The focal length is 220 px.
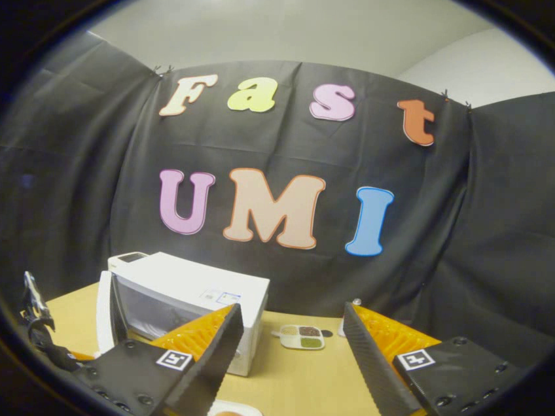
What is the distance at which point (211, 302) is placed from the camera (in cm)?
42.3

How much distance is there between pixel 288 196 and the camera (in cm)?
78.2

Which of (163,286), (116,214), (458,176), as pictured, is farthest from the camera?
(116,214)

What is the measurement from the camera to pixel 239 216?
0.80 meters

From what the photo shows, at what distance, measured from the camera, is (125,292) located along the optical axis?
1.523 ft

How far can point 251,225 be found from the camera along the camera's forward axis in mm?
796

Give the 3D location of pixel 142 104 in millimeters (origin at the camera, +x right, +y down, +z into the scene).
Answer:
(-777, -669, 857)

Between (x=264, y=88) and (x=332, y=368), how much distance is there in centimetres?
124.4

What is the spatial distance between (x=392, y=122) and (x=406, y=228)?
0.52 m

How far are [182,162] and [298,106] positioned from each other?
0.56 metres

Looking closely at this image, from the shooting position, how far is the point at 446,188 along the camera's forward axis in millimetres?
676

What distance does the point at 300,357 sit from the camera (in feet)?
1.64

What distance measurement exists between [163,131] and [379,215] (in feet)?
3.46

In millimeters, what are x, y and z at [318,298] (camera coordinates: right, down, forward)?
(164, 424, 781)

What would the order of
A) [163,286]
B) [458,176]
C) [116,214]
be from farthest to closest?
1. [116,214]
2. [458,176]
3. [163,286]

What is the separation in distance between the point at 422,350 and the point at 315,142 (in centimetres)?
81.3

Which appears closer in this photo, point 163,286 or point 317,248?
point 163,286

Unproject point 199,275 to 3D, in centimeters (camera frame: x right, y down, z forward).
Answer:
(-23.0, 21.7, 55.5)

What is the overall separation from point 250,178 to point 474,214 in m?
0.94

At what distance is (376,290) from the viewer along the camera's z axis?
74.6cm

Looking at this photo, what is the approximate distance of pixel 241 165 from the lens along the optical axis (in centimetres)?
80.2

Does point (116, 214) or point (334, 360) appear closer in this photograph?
point (334, 360)

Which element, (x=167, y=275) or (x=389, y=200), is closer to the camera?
(x=167, y=275)
